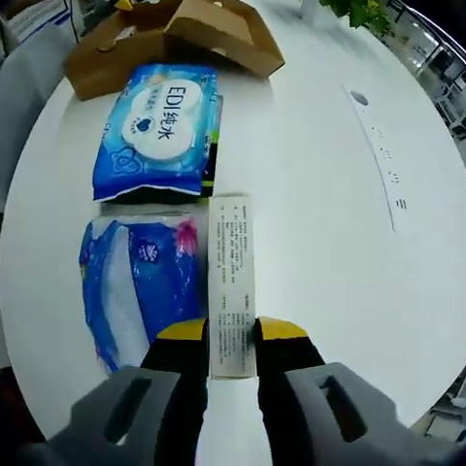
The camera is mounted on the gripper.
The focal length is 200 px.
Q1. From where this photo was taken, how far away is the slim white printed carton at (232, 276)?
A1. about 12.4 cm

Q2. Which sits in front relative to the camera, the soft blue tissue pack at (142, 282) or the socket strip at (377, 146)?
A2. the soft blue tissue pack

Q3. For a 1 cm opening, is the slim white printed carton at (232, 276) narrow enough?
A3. no

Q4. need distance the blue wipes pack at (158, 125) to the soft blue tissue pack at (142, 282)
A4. about 13.9 cm

